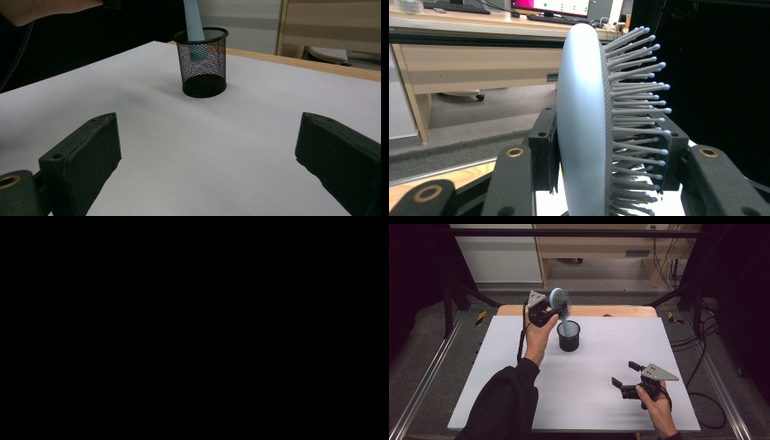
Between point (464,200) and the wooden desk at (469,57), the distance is 1249 millimeters.
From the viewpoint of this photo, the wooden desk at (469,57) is 1112 millimeters away.
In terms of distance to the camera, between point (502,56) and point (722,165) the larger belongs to point (502,56).
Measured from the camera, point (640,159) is 80 millimeters away.
